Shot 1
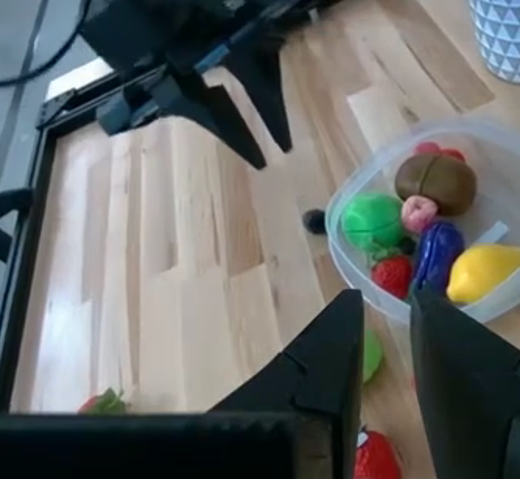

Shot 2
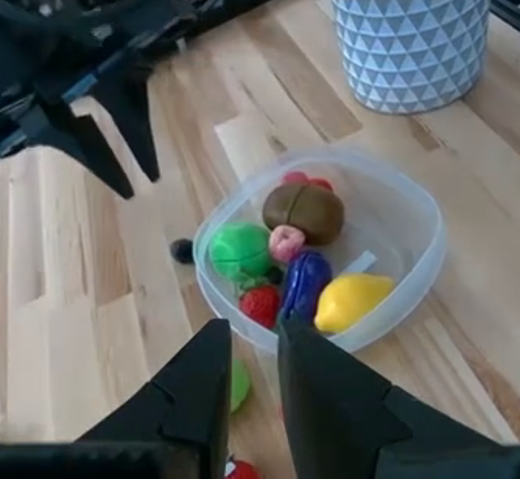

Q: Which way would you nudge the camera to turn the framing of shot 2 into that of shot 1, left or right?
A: left
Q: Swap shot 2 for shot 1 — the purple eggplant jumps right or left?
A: right
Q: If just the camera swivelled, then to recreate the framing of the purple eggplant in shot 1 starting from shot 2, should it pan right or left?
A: left
